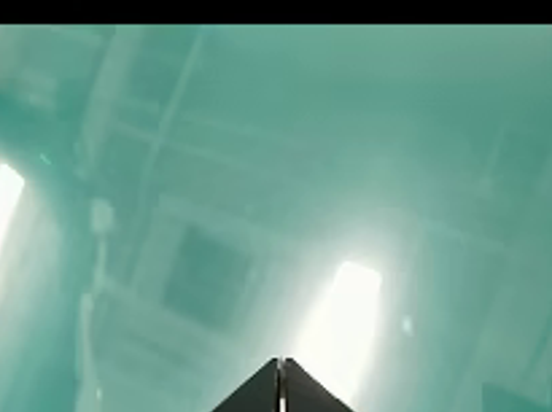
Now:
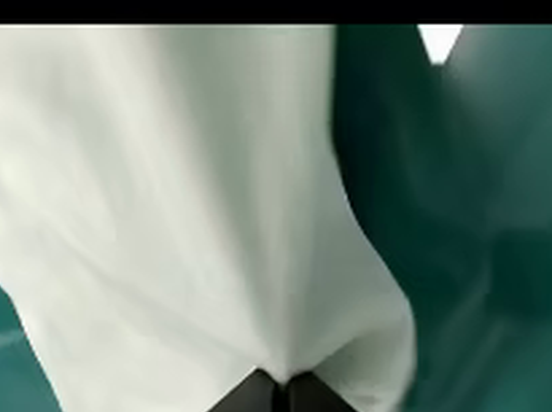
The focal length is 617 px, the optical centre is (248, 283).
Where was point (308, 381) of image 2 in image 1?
on the gripper
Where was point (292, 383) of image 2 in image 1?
on the gripper
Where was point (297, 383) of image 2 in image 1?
on the gripper
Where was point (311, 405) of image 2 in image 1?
on the gripper
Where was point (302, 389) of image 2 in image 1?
on the gripper
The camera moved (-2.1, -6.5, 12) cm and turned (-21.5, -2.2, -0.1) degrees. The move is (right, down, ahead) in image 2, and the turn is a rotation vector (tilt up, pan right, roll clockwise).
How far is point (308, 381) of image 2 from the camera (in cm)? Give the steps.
In image 1: it moves with the camera, so can't triangulate
Estimated depth ≈ 15.0 cm
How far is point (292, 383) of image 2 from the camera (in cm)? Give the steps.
In image 1: it moves with the camera, so can't triangulate
Estimated depth ≈ 14.9 cm
